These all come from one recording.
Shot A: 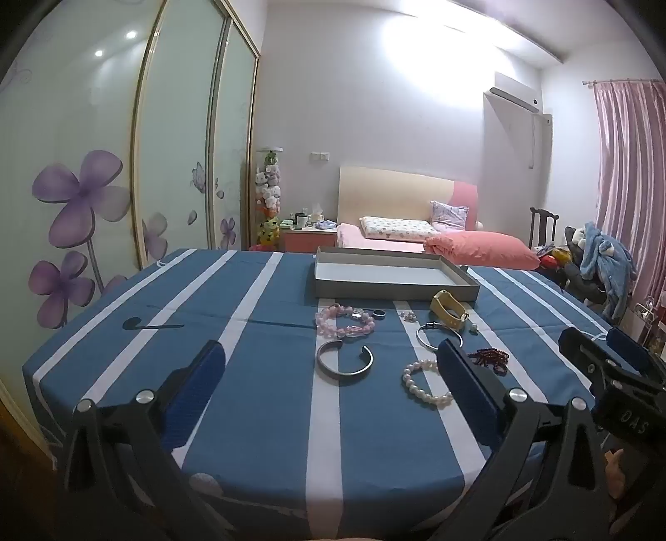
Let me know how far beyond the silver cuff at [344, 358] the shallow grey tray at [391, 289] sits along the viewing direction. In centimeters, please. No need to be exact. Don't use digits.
Fourteen centimetres

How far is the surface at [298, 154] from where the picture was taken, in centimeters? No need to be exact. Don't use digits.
Two hundred twenty-five centimetres

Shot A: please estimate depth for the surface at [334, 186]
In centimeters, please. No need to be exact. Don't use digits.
Two hundred thirty-seven centimetres

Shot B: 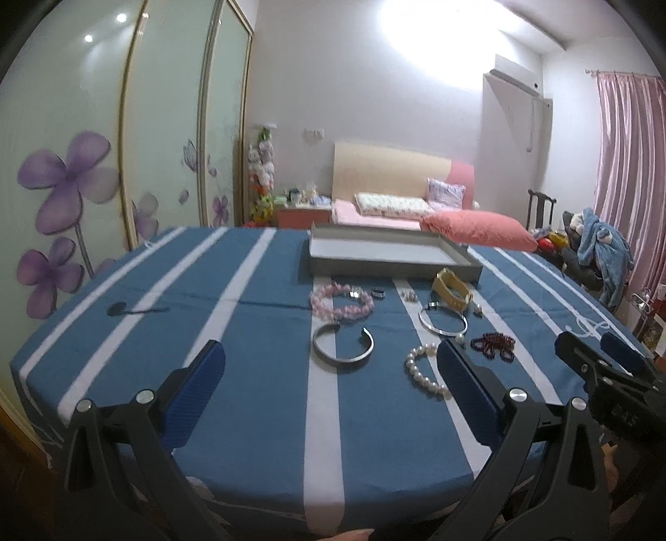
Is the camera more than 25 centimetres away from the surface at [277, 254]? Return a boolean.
True

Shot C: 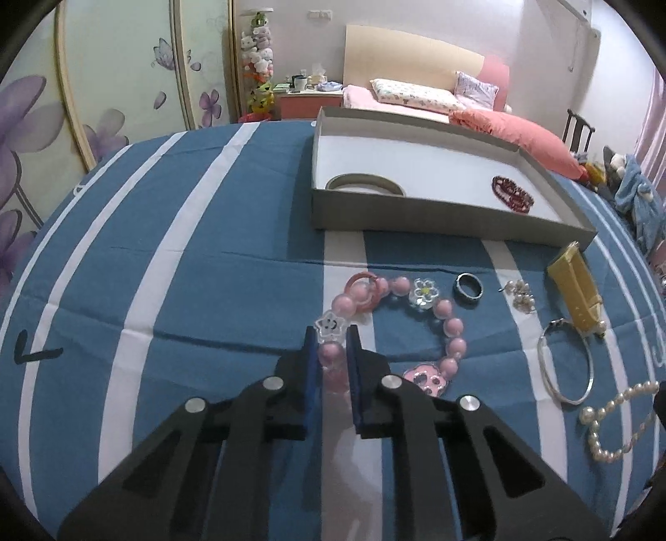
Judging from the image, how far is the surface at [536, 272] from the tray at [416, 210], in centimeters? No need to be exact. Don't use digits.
Thirteen centimetres

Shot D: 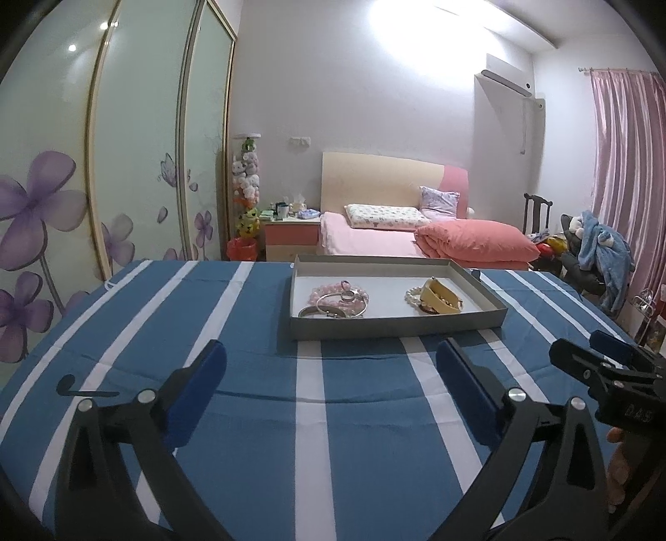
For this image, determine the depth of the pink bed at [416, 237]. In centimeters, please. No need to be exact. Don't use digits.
One hundred seventy centimetres

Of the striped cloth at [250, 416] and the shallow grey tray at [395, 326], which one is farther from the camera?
The shallow grey tray

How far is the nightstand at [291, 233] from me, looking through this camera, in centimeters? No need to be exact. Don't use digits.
Two hundred four centimetres

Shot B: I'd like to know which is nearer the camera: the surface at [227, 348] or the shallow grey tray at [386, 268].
The surface at [227, 348]

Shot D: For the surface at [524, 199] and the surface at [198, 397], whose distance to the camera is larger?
The surface at [524, 199]

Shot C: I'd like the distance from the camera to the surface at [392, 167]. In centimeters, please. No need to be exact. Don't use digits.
Twenty-five centimetres

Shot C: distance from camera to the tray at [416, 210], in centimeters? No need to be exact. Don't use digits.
Seventeen centimetres

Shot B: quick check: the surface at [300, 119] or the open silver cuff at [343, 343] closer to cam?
The open silver cuff at [343, 343]

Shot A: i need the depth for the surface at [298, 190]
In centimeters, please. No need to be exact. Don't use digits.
Two hundred thirty-seven centimetres

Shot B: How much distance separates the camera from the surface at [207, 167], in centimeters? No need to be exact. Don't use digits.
One hundred forty-seven centimetres

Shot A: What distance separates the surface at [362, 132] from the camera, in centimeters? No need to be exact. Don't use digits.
Two hundred nineteen centimetres

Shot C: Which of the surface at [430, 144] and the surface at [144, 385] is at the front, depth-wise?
The surface at [144, 385]

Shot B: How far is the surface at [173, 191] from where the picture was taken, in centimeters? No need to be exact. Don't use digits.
One hundred fifteen centimetres

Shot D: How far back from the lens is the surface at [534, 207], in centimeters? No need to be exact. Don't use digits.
Two hundred centimetres

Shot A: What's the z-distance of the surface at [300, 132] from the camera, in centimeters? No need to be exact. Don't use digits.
Two hundred eighteen centimetres

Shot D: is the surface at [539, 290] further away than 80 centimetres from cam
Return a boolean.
False

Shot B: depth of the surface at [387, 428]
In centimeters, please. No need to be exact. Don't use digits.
Eighteen centimetres

